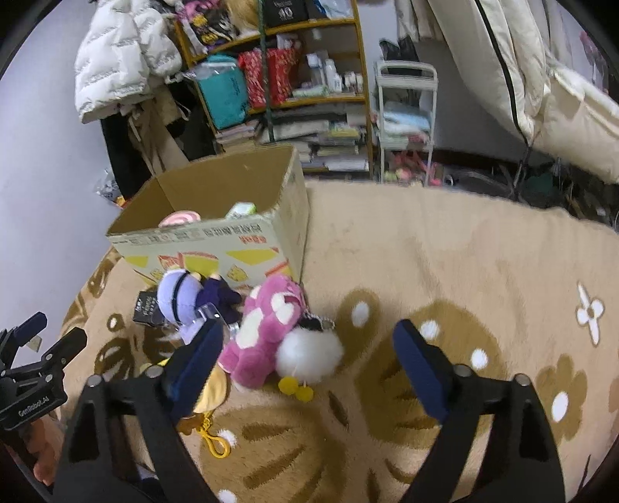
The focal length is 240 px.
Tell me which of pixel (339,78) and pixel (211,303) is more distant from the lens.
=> pixel (339,78)
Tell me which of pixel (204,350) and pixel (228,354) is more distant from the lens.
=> pixel (228,354)
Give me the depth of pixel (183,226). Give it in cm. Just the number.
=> 20.2
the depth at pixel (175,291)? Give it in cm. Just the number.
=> 23.0
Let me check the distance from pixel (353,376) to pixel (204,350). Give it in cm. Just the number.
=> 16.5
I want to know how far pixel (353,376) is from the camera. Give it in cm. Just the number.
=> 20.3
